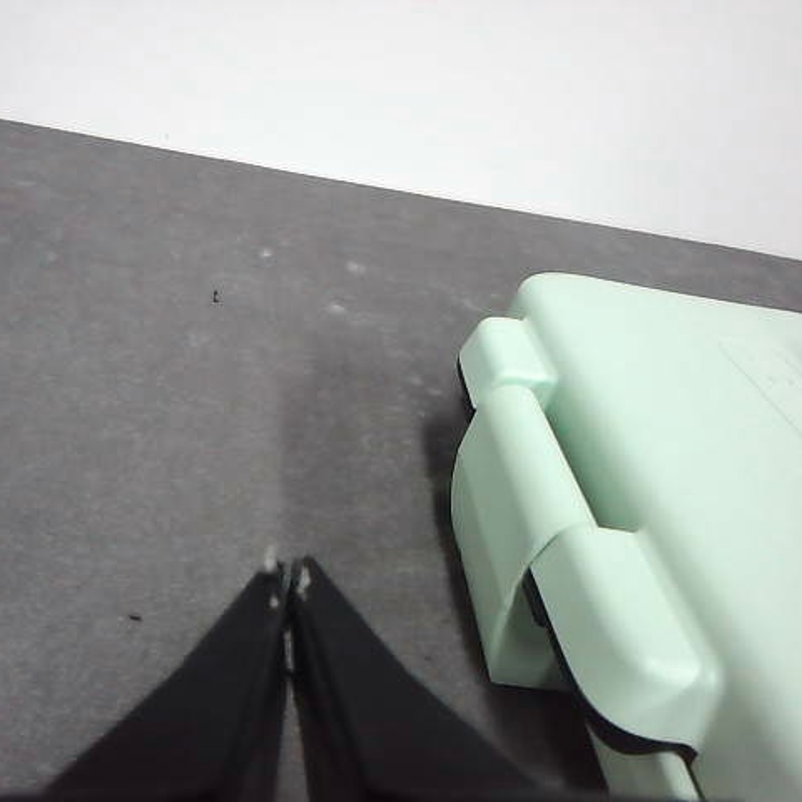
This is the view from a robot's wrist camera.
Give the lateral move that would center the gripper on the mint-green griddle. In millimetres, please. Leave out the unit. Use signs: + is right.

98

Along the gripper's forward direction, how far do the fingertips have left to the mint-green griddle, in millimetres? Leave out the unit.

93

